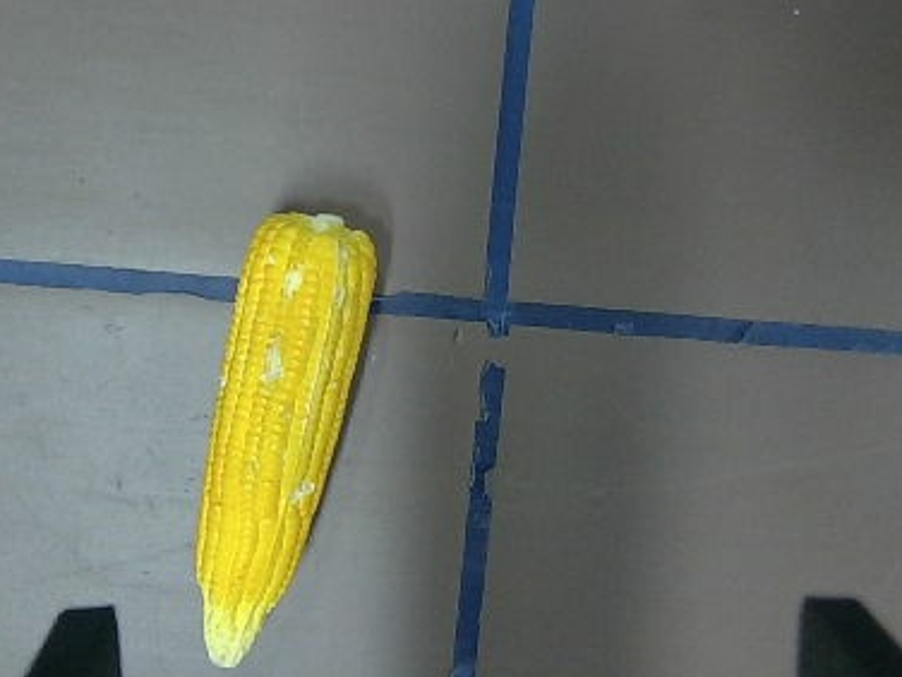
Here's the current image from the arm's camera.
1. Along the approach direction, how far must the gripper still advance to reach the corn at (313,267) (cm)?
~25 centimetres
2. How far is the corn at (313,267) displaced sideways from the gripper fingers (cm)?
left: 3 centimetres
